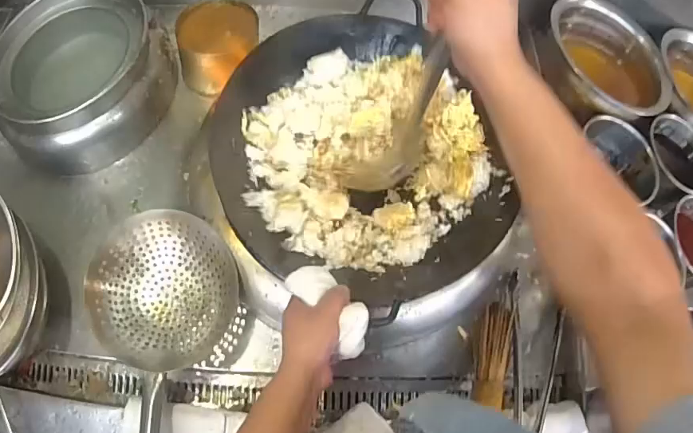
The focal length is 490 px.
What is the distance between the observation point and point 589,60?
928 mm

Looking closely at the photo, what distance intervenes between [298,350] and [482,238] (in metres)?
0.33

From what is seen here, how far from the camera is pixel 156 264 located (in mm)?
725

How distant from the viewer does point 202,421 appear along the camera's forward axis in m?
0.64

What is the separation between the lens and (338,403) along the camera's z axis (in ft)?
2.40

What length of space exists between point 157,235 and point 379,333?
390 millimetres

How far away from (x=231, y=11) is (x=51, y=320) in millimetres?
631

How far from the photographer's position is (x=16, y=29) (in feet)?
2.42

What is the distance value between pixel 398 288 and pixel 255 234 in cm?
20.3

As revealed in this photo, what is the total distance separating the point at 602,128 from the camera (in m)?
0.81

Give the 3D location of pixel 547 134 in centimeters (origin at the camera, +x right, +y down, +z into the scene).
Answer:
(15.0, -6.3, 34.4)

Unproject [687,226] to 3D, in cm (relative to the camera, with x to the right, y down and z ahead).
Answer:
(68.7, 1.2, 81.3)

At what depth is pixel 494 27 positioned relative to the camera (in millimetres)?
339

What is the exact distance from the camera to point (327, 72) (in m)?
0.74

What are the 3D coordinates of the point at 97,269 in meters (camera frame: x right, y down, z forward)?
(-0.382, 0.077, 0.678)

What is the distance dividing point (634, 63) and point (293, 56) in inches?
29.29

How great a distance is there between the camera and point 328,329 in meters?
0.51

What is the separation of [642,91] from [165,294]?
105.2 centimetres
